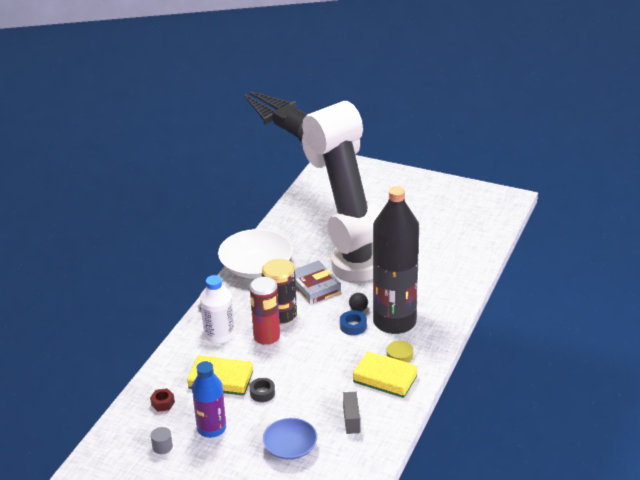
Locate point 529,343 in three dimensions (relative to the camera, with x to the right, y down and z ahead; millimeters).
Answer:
(605, 299, 3287)

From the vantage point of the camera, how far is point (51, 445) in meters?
3.009

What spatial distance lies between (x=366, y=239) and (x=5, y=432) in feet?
4.218

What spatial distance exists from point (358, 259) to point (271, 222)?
0.933ft

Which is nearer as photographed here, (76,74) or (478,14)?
(76,74)

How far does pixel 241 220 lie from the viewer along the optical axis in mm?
3829

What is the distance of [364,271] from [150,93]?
7.939 feet

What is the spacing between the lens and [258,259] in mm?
2455

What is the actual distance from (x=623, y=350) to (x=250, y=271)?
133.4 centimetres

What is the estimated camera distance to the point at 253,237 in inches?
97.60

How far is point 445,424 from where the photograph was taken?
303.3cm

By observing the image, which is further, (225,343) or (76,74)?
(76,74)

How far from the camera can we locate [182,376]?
216.7cm

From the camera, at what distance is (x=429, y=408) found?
2085mm

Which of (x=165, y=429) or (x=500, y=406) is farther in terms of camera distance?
(x=500, y=406)

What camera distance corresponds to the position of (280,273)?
7.281ft

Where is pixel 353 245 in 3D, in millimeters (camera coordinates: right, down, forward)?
(68, 11, 2326)
